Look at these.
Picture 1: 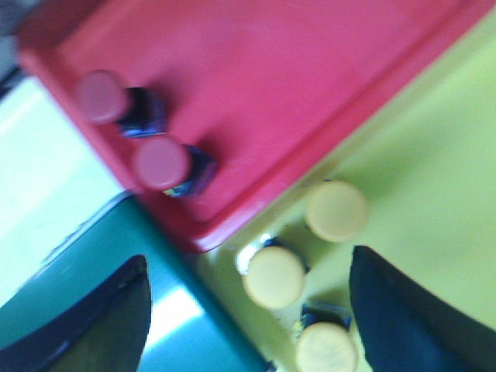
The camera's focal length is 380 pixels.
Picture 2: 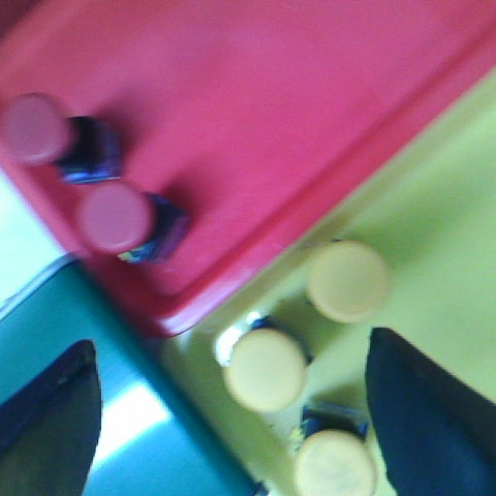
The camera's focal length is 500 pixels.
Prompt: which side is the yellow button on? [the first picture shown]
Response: right

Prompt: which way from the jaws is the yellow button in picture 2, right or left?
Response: right

